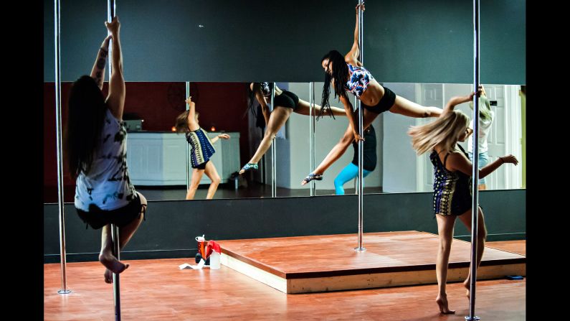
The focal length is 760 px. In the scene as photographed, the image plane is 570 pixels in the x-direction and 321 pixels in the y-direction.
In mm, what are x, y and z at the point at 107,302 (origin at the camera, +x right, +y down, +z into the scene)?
(-1552, 1239, 6656)

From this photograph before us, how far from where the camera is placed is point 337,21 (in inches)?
375

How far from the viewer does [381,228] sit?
969 centimetres

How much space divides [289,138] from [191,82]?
1.33 m

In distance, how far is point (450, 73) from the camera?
997 cm

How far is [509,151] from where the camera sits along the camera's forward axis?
997cm

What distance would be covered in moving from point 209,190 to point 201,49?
5.51ft

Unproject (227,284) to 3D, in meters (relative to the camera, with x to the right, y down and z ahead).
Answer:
(-0.56, 1.21, 7.43)

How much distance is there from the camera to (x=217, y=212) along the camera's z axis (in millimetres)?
9125

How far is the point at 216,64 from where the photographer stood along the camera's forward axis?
29.9ft

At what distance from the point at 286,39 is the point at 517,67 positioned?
10.5ft

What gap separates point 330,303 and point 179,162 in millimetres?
3029

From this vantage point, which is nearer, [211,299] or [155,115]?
[211,299]

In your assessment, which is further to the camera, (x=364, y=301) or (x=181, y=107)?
(x=181, y=107)

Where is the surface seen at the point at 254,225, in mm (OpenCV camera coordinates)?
(-374, 783, 9258)

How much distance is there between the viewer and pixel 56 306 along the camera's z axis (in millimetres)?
6516

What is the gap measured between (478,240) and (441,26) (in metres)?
4.72

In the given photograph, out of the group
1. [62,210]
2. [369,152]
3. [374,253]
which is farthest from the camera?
[369,152]

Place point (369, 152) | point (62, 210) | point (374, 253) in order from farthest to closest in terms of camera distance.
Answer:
point (369, 152) > point (374, 253) > point (62, 210)

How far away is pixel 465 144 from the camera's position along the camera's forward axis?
32.3 feet

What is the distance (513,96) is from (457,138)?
447cm

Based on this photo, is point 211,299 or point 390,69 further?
point 390,69

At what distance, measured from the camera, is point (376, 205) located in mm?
9648
